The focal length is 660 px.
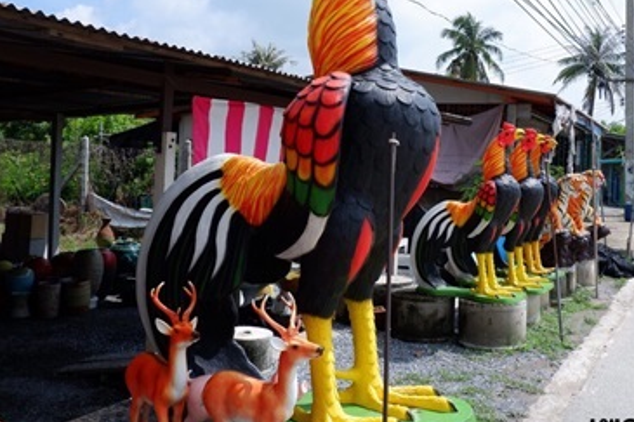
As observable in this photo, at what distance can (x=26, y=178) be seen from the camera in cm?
1624

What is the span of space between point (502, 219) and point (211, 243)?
4.19 metres

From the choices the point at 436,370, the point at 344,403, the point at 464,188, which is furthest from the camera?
the point at 464,188

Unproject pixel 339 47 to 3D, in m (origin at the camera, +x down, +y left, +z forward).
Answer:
(-0.94, -0.13, 3.75)

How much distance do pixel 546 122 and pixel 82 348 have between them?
1114 cm

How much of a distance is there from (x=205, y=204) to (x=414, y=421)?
190 cm

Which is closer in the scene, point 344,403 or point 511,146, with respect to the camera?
point 344,403

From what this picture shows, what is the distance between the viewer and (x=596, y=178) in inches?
423

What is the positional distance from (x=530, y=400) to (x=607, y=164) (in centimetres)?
3031

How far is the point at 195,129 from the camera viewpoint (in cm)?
496

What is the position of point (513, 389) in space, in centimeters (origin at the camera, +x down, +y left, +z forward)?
(145, -160, 546)

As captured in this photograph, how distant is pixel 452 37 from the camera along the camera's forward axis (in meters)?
30.7

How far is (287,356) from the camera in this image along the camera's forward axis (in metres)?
3.41

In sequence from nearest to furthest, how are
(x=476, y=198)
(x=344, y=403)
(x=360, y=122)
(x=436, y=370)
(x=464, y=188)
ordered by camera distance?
(x=360, y=122), (x=344, y=403), (x=436, y=370), (x=476, y=198), (x=464, y=188)

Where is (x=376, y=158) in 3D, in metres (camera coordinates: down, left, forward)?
(-0.28, -0.32, 3.57)

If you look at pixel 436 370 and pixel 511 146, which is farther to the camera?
pixel 511 146

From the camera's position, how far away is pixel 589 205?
10743 mm

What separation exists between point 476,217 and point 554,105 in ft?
18.2

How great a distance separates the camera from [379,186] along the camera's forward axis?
367cm

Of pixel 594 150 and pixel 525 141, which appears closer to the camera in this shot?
pixel 525 141

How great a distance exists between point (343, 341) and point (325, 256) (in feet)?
11.1

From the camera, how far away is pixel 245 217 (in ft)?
12.7

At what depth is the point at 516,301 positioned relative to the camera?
672 cm
